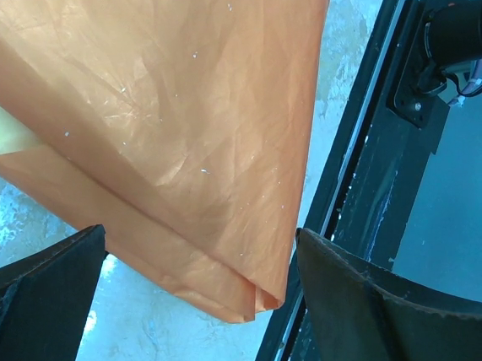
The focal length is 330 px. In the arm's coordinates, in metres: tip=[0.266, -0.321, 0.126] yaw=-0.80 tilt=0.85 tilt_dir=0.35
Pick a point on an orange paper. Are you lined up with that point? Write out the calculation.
Orange paper: at (164, 88)
Where the gripper would land if lowered straight down: (177, 220)
Offset right in the image ≈ -0.011 m
Offset up in the image ≈ 0.066 m
Image right, in the arm's axes = (cos(yaw), sin(yaw)) = (cos(-0.80), sin(-0.80)) = (0.697, -0.717)
Image up, in the arm's axes = (-sin(yaw), cos(yaw)) = (0.717, 0.697)
Move = offset right · image right + offset up · image up = -0.011 · (0.697, -0.717) + 0.066 · (0.717, 0.697) = (0.040, 0.054) m
Goal = tip + move = (0.266, -0.321) + (0.040, 0.054) = (0.306, -0.267) m
Distance to move = √(0.040² + 0.054²) = 0.067 m
Lined up (within 0.02 m)? 0.067 ≥ 0.02, so no
